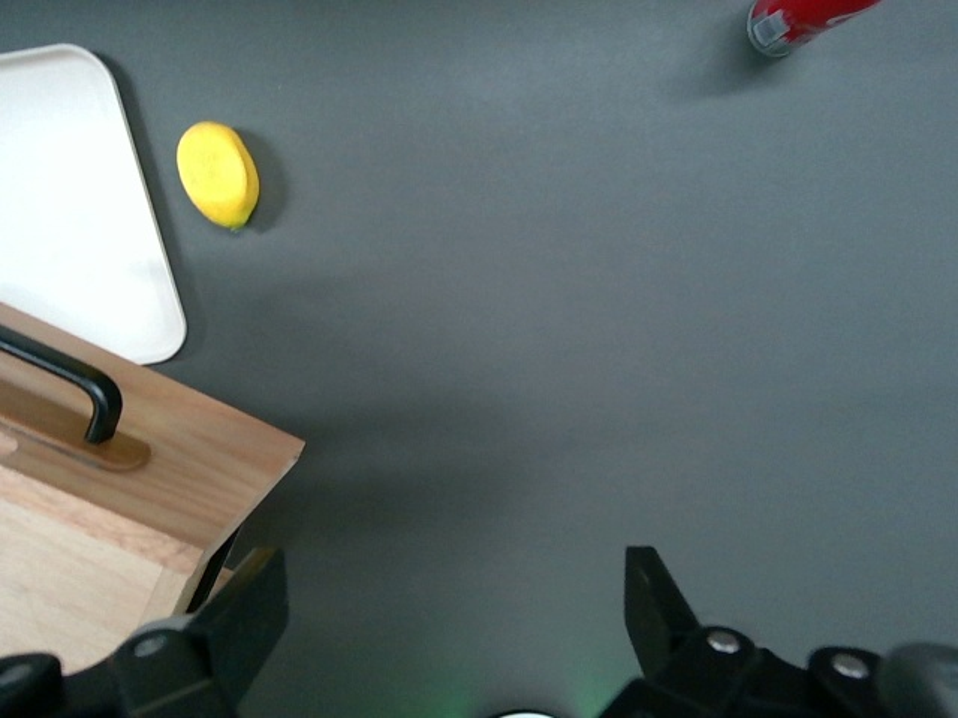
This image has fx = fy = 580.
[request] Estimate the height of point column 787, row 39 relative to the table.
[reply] 0.040 m
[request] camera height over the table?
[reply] 0.531 m
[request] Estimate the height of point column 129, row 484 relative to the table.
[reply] 0.286 m
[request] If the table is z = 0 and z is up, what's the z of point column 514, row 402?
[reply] 0.000 m
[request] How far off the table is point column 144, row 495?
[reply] 0.289 m
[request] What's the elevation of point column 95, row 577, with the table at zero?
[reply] 0.231 m
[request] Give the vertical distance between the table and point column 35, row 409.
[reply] 0.272 m
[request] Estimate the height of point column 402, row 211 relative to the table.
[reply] 0.000 m
